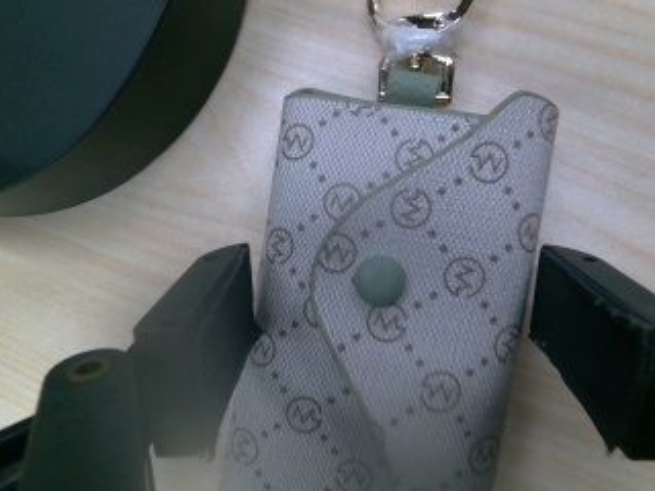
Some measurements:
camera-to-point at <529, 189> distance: 9 centimetres.
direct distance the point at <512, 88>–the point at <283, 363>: 9 centimetres.
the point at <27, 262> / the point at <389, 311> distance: 11 centimetres.
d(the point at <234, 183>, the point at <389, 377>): 7 centimetres.
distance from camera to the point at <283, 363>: 10 centimetres.
